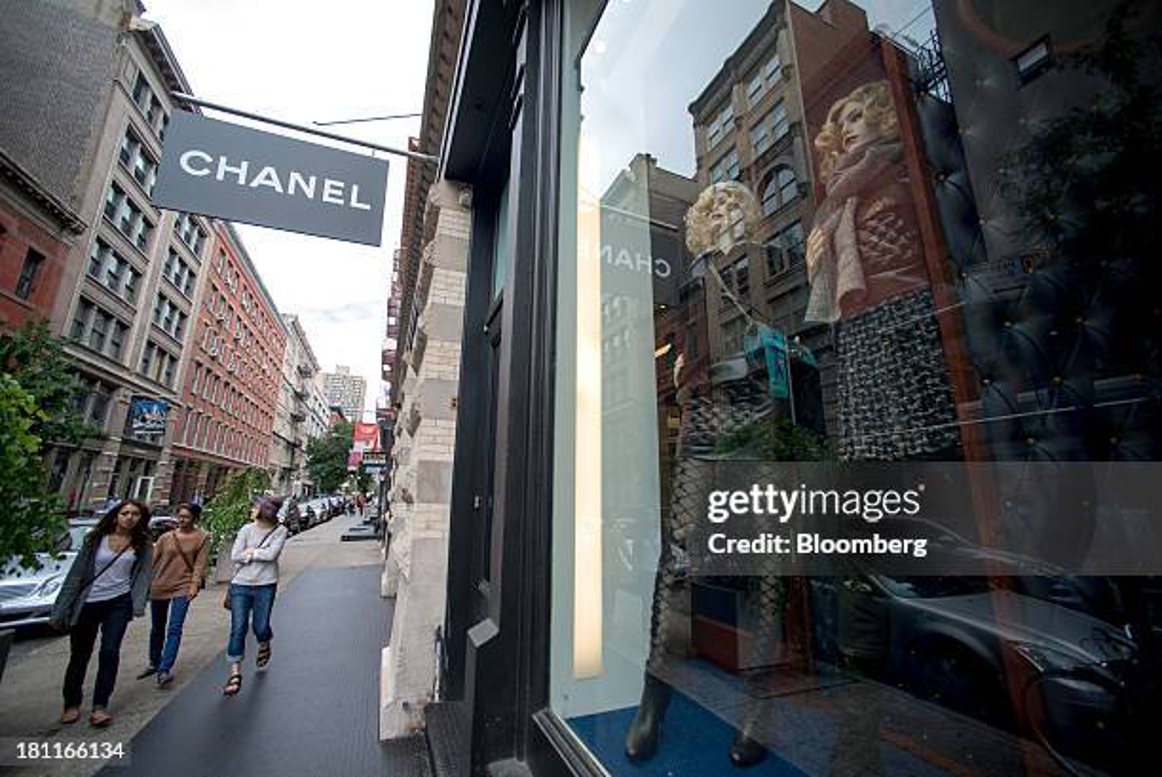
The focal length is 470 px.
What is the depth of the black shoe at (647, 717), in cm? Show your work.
Edges: (661, 679), (636, 763)
Actual size across the view ≈ 27.5 cm
Apparent size = √((661 - 636)² + (763 - 679)²) = 88 px
Distance = focal length · actual size / apparent size = 470 · 27.5 / 88 = 146.9 cm
